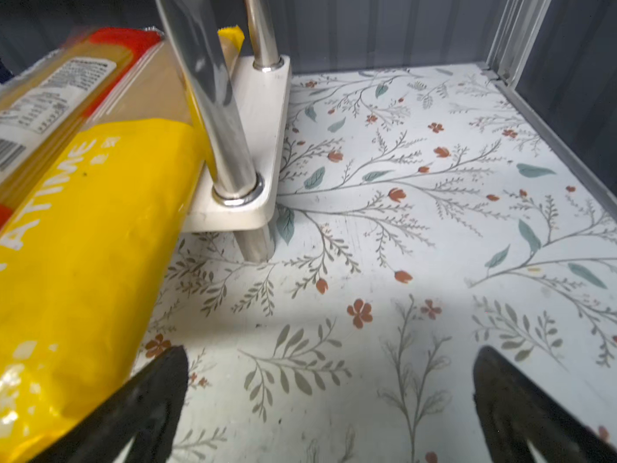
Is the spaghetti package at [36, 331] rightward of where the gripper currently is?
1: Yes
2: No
2
